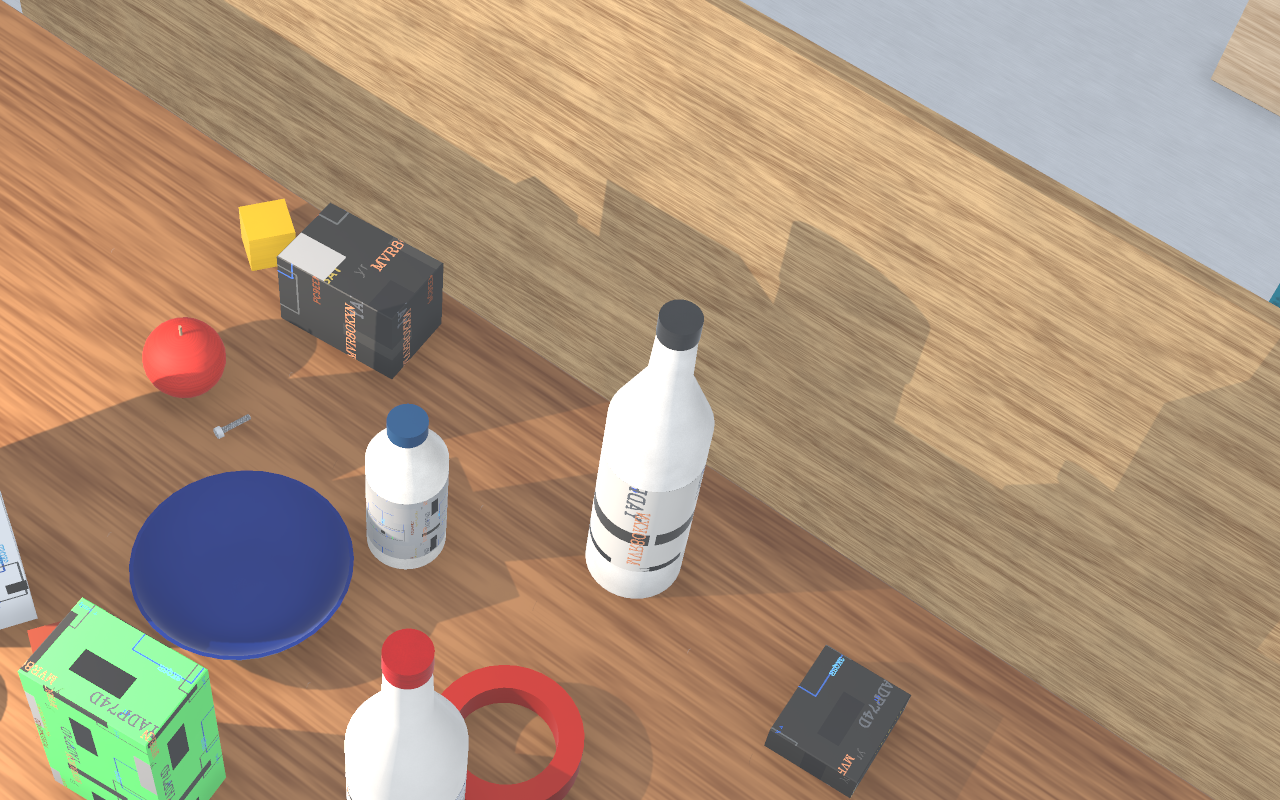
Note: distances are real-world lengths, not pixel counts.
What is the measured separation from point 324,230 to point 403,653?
0.558 meters

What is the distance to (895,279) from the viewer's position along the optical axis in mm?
1604

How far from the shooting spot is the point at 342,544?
139.8 centimetres

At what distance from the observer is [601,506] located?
136.8cm

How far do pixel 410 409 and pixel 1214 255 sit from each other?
71.24 inches

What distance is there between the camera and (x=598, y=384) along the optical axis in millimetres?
2000

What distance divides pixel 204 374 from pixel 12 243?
0.803 ft

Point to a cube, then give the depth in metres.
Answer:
(265, 232), 1.561 metres

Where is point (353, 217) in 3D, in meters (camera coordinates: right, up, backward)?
(-0.236, 0.150, -1.527)

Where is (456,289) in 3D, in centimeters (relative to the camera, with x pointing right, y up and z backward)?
(-20.3, 12.2, -205.3)

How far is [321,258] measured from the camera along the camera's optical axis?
1498 millimetres

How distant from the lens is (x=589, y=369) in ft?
6.535

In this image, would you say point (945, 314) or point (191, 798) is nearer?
point (191, 798)

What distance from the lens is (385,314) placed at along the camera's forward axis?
1.471 meters

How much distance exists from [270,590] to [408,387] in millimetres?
220

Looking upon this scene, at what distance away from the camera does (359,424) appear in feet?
4.934

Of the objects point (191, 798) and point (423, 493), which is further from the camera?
point (423, 493)

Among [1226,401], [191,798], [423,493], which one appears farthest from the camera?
[1226,401]
